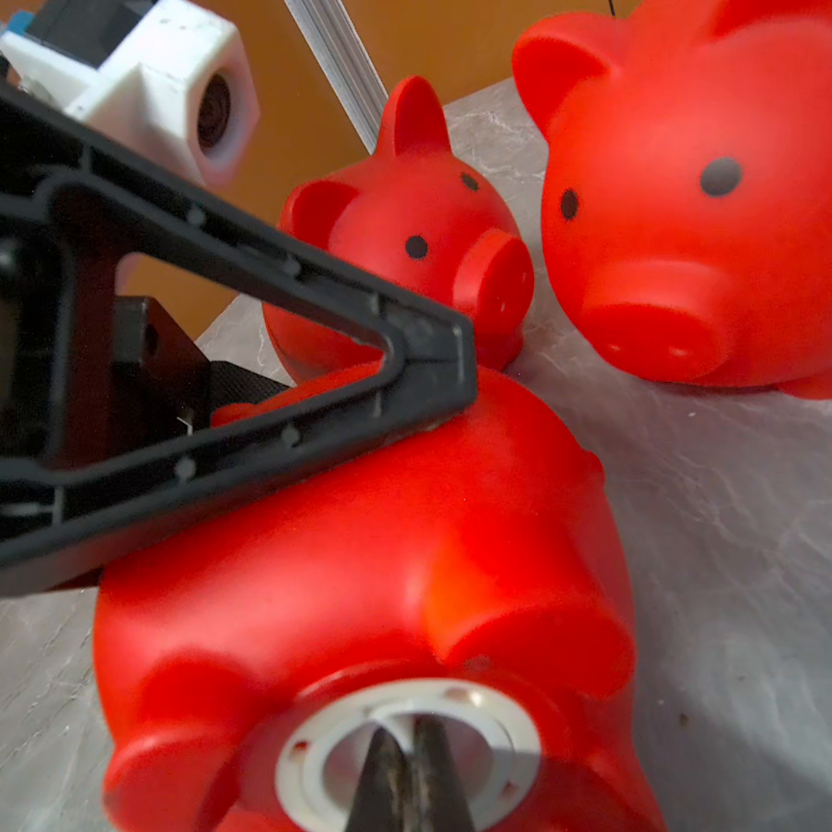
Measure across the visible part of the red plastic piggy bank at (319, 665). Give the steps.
True span: about 8.4 cm
Endpoints: (101, 696), (631, 622)
Span in pixels = sqrt((631 - 101)^2 + (696 - 622)^2) = 535 px
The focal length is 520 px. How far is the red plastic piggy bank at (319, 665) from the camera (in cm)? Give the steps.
Depth = focal length * true span / span in pixels = 520 * 8.4 / 535 = 8.2 cm
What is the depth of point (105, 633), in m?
0.085
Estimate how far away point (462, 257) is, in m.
0.177
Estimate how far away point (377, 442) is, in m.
0.087
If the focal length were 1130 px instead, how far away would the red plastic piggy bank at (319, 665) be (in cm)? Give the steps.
Depth = focal length * true span / span in pixels = 1130 * 8.4 / 535 = 17.7 cm
